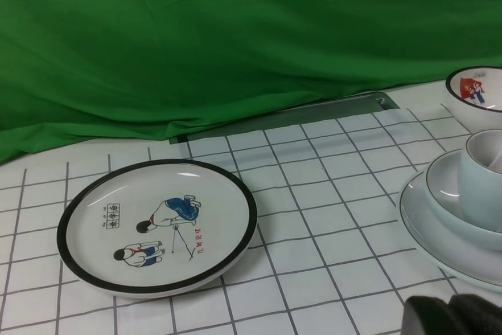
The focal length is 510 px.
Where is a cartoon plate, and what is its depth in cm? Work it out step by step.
Location: (159, 223)
Endpoints: (57, 244), (256, 213)
Apparent size = √((256 − 57)² + (244 − 213)²) = 201 px
Physical size ≈ 18.4 cm
Distance = focal length × physical size / apparent size = 510 × 18.4 / 201 = 46.7 cm
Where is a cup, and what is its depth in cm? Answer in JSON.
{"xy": [496, 193], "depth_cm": 43.6}
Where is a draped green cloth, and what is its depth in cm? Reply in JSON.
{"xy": [25, 72], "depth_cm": 58.7}
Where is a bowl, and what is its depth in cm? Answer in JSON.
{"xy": [488, 90], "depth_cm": 64.6}
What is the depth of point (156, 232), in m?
0.498
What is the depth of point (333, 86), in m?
0.674
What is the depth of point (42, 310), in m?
0.440
